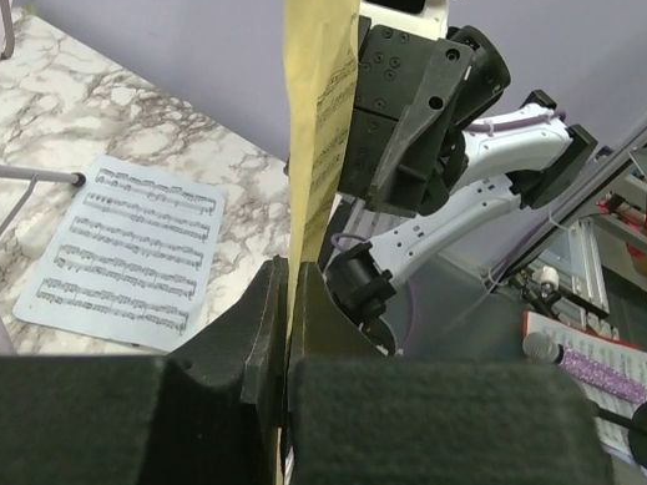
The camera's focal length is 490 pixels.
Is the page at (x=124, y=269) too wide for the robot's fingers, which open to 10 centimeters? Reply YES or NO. YES
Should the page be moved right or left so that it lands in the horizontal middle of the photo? right
